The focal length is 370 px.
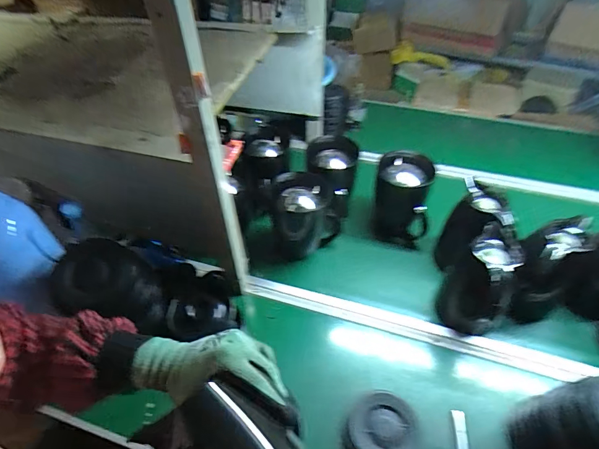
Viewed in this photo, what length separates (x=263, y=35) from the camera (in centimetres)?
87.9

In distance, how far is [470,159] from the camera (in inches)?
49.76

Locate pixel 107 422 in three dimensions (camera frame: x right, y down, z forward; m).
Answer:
(-0.316, 0.326, 0.611)

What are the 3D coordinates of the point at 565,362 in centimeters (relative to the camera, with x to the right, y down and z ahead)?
(47.1, 24.5, 65.7)

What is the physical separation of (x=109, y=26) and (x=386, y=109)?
0.818m

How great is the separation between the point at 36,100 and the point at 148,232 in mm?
344

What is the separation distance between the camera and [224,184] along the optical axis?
626 millimetres

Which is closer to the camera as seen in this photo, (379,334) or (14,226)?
(14,226)

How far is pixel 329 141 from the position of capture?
34.47 inches

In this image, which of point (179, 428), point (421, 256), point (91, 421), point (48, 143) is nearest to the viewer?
point (179, 428)

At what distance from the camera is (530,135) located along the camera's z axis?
116.9 cm

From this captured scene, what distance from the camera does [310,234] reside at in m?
0.831

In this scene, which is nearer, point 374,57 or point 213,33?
point 213,33

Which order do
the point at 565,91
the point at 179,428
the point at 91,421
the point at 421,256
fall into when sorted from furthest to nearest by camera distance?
the point at 565,91 > the point at 421,256 > the point at 91,421 > the point at 179,428

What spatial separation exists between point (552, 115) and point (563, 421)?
1.880 meters

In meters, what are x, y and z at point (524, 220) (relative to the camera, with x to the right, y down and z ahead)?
(0.555, -0.010, 0.917)

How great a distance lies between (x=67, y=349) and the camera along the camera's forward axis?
37.2 cm

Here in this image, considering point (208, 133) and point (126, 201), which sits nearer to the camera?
point (208, 133)

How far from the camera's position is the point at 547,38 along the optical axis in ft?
6.015

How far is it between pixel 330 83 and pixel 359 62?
28.1 cm

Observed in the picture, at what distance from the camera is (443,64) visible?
6.573 ft

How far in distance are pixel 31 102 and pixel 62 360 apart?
623 mm

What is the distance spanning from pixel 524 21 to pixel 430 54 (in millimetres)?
636
